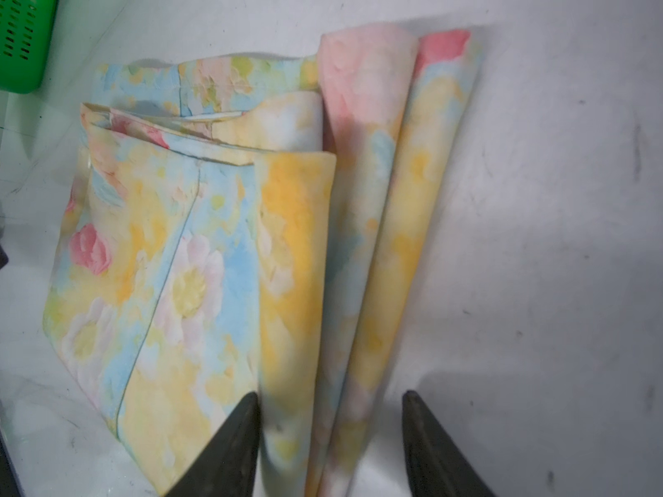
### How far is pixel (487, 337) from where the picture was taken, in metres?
0.087 metres

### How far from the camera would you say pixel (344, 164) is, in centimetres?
9.2 centimetres

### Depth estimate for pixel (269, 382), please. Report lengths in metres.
0.082 metres

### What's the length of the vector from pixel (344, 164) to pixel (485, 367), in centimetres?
7.5 centimetres

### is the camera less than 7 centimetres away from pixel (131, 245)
no

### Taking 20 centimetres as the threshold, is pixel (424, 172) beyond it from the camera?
no

